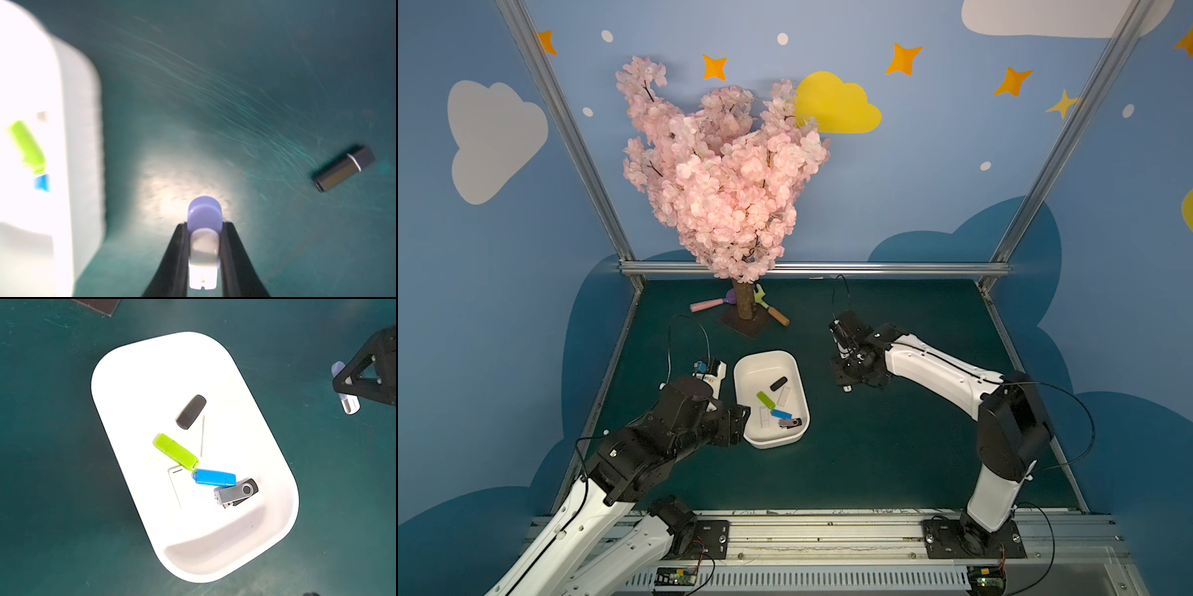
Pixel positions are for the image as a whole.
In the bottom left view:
<question>How do I get my jaws over to the storage box at (97, 388)? Need all three directions. Use inches. Round it.</question>
<answer>Left by 4 inches; up by 1 inch; forward by 7 inches.</answer>
